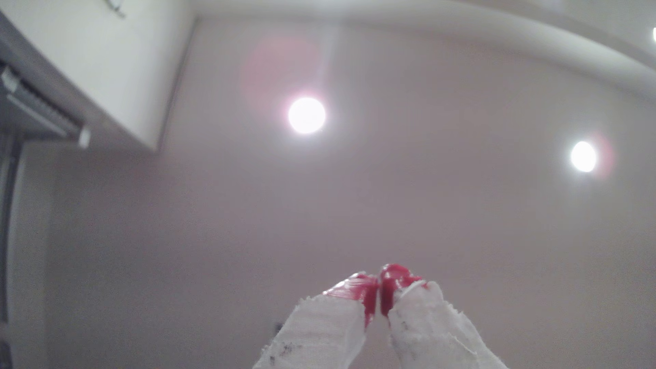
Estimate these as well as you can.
Question: Where along the depth axis is the surface at <405, 18>, counting from the camera? [metres] No need to be exact.
Answer: I'd say 1.10 m.

Question: Using depth, how far is the surface at <484, 104> from the surface at <249, 135>? [metres] No need to be exact.
Answer: Looks like 0.66 m.

Question: 0.7 m — is the surface at <497, 158> closer than that to the camera?
Answer: no

